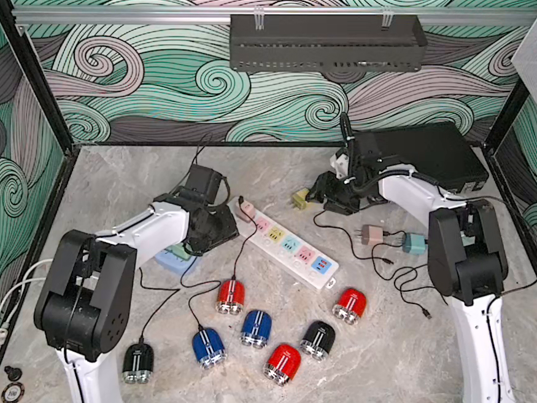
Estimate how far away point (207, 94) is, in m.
1.163
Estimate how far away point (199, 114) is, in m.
1.205
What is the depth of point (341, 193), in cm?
95.3
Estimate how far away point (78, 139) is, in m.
1.269
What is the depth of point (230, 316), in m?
0.913
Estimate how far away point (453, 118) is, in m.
1.224
